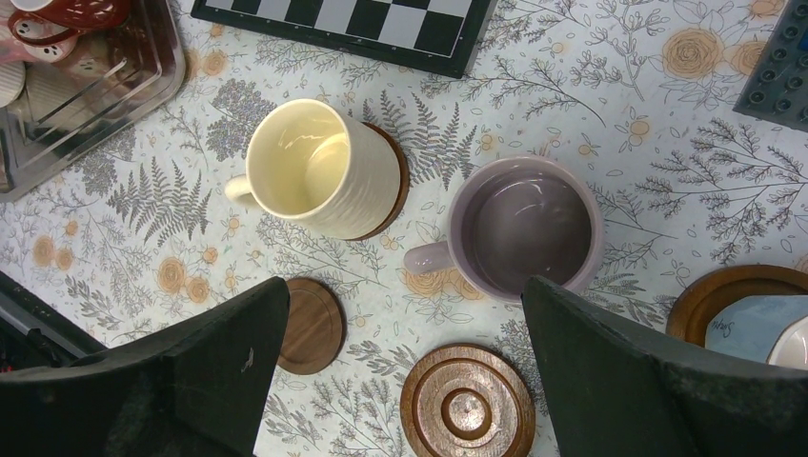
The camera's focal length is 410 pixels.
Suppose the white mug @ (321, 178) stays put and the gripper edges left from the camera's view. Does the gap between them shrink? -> Yes.
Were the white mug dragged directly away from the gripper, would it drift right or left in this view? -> Left.
